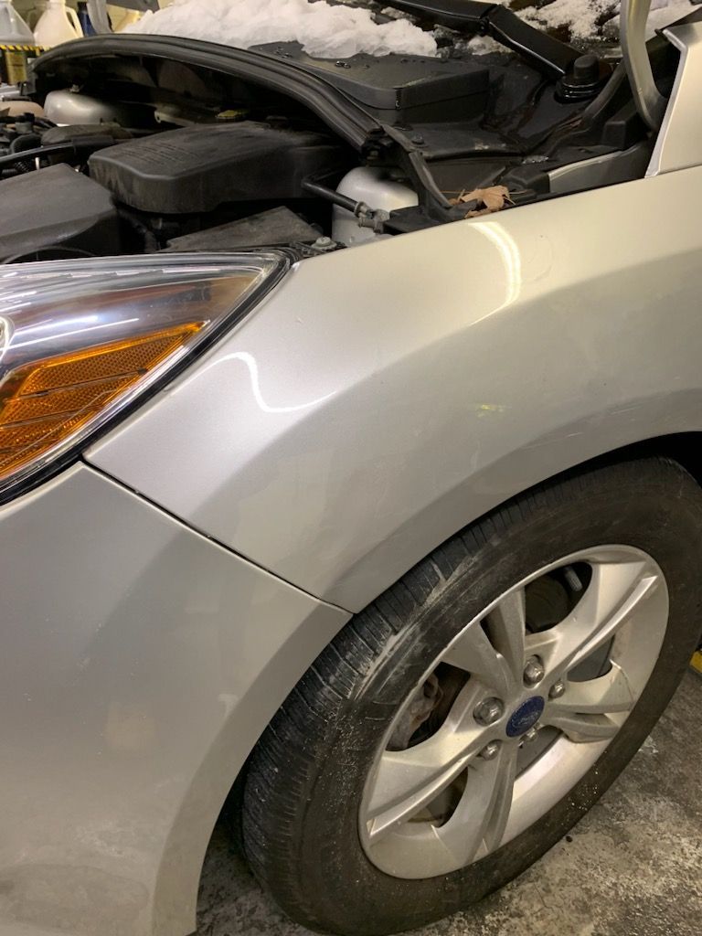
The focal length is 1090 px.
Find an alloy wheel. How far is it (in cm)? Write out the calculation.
Position in the image: (514, 711)
Opposite edges: (377, 866), (649, 557)
Apparent size = √((649 - 377)² + (866 - 557)²) = 412 px
Actual size ≈ 46.0 cm
Depth = focal length × actual size / apparent size = 1090 × 46.0 / 412 = 121.7 cm
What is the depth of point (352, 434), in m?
0.922
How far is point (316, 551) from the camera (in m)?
0.935
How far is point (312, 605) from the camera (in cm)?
95.2
